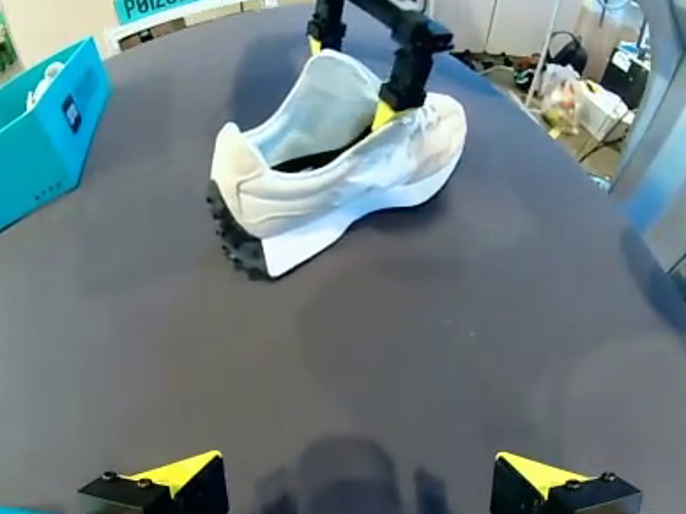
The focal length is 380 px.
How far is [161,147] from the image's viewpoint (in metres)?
0.449

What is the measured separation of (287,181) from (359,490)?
22.0 cm

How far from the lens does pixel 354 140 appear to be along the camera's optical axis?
0.353 m

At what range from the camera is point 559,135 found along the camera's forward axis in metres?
1.836

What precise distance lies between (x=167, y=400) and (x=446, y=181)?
33.7 cm

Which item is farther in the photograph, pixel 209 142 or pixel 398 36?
pixel 209 142

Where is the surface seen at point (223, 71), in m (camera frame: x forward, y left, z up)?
(0.590, 0.213, 0.340)

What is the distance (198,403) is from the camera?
245mm

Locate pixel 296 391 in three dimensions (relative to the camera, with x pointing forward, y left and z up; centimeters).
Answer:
(25.1, 3.4, -9.4)

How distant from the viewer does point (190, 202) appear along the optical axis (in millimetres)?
376

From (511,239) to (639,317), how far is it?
0.510ft

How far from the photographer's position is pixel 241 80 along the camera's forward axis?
55.7 cm

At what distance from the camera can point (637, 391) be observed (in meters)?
0.235

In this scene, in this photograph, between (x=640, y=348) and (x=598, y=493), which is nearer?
(x=598, y=493)

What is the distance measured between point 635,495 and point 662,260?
2.601 ft

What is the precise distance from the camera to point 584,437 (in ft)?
0.712

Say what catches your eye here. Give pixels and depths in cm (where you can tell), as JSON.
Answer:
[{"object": "shoe", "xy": [329, 175], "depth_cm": 27.7}, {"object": "teal box", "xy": [11, 149]}]

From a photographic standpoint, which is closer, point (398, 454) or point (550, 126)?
point (398, 454)
